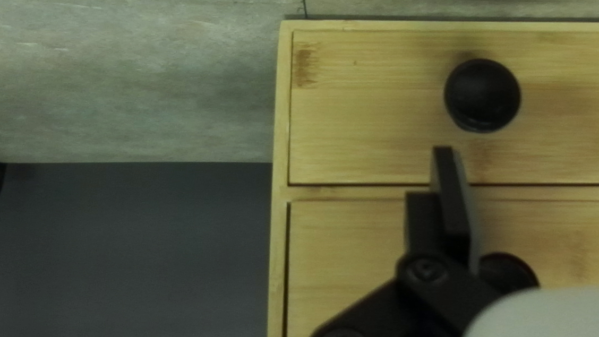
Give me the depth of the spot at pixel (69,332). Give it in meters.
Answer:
0.569 m, roughly.
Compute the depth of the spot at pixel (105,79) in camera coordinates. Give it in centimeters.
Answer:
I'd estimate 35.0 cm.
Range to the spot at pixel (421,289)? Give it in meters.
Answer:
Estimated at 0.100 m.
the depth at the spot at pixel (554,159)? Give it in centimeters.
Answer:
Somewhere near 22.4 cm.
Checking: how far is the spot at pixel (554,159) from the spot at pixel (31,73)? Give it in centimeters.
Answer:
My estimate is 28.9 cm.
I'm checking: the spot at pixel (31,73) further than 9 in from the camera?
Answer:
Yes
